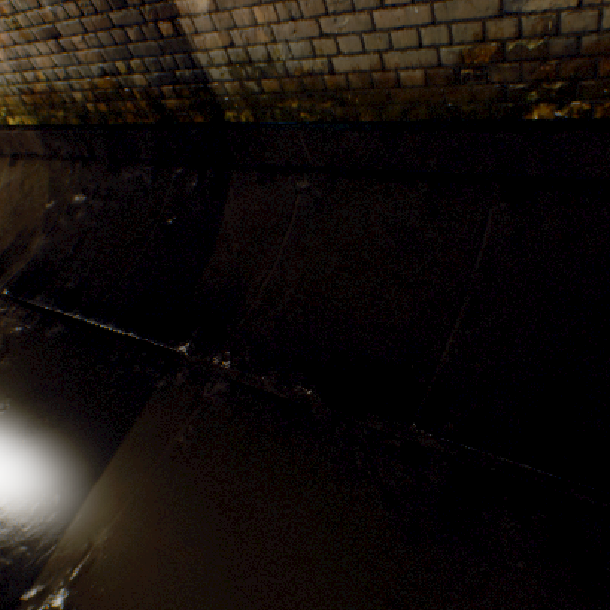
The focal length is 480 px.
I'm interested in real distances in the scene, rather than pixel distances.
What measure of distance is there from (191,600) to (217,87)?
293 cm

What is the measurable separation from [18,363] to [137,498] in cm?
178

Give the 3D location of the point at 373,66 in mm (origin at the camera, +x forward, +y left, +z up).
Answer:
(2540, -380, 1220)

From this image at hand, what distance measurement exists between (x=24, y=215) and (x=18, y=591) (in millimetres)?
3580

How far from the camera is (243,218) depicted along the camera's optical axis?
11.0 ft

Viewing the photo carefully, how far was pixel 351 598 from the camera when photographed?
1752mm

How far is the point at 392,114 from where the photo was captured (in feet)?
8.78

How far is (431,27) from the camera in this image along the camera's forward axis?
2228mm

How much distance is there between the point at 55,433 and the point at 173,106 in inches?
92.0

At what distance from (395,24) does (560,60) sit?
0.78 m

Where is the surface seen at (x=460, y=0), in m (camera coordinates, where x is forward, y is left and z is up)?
(2.08, -0.69, 1.30)

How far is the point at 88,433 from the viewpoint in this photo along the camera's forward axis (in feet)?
9.62

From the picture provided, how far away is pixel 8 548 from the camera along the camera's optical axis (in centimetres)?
257

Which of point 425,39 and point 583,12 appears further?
point 425,39

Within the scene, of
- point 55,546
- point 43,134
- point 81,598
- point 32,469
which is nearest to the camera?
point 81,598

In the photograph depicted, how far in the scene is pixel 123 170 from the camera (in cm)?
426

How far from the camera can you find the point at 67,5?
3520mm

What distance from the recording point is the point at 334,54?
262 centimetres

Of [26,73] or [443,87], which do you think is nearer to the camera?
[443,87]

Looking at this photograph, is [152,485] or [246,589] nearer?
[246,589]

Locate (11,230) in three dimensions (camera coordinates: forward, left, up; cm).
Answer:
(492, 265, 65)

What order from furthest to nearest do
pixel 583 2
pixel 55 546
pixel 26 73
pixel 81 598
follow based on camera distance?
1. pixel 26 73
2. pixel 55 546
3. pixel 81 598
4. pixel 583 2

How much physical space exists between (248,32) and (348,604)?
290 centimetres
